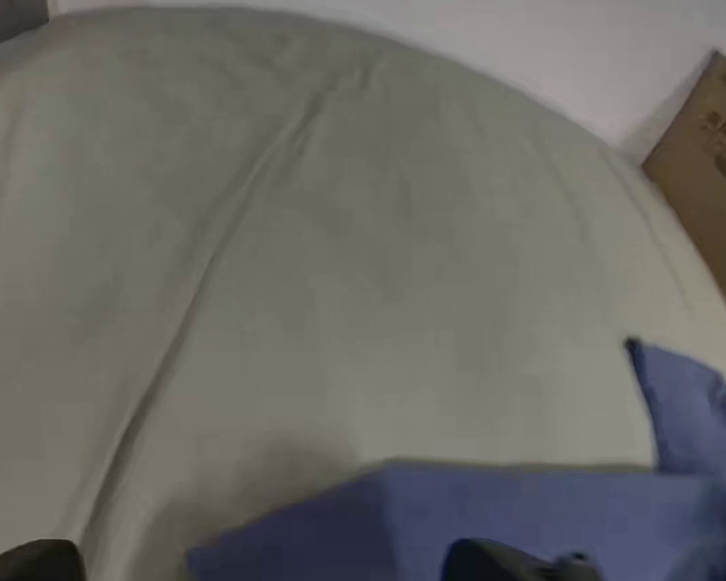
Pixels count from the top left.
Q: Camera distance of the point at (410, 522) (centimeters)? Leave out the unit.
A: 12
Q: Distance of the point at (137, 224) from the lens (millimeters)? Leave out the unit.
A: 172
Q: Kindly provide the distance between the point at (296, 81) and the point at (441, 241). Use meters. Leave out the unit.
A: 0.25
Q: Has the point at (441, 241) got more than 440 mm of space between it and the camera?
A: no
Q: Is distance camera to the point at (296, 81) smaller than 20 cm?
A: no
